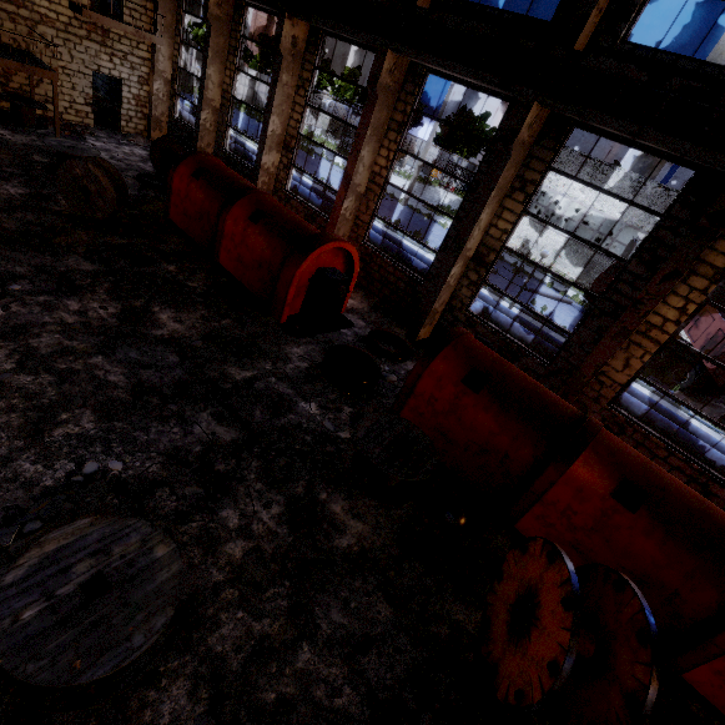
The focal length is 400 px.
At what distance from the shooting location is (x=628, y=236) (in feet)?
143

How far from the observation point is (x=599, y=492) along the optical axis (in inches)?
255

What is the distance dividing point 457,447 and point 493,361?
1.83 meters

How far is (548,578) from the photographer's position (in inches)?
189

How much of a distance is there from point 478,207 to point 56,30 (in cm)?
1847

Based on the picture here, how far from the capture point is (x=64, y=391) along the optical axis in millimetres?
6294

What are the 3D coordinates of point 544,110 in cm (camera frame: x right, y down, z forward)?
(422, -585, 960)

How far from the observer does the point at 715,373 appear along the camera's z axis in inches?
699

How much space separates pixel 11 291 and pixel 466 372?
9003 mm

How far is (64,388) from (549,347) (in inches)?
537

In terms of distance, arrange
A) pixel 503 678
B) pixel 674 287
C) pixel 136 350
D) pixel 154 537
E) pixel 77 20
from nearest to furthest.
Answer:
1. pixel 154 537
2. pixel 503 678
3. pixel 136 350
4. pixel 674 287
5. pixel 77 20

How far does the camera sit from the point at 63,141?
1335 cm

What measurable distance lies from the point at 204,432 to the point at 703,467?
35.4ft

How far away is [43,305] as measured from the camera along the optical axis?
25.3 ft

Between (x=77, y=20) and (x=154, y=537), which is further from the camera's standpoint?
(x=77, y=20)

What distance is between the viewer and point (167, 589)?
3.96 metres

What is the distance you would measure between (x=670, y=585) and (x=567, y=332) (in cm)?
616

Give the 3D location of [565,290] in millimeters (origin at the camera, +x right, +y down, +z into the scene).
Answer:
(13510, -4779, 27112)

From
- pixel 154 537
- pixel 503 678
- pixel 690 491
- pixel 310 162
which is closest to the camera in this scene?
pixel 154 537

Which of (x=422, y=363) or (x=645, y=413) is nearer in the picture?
(x=422, y=363)

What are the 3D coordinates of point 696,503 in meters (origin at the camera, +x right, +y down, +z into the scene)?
(5.22, 2.21, 6.30)

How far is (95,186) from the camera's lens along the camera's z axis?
36.0ft

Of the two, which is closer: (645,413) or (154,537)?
(154,537)
